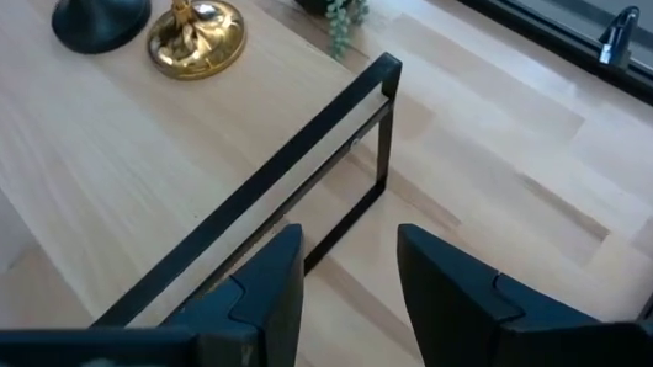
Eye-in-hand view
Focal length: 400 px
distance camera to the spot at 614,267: 32.8cm
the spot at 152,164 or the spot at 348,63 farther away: the spot at 348,63
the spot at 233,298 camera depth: 6.6cm
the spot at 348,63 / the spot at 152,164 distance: 26.5cm
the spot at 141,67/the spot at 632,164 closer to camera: the spot at 141,67
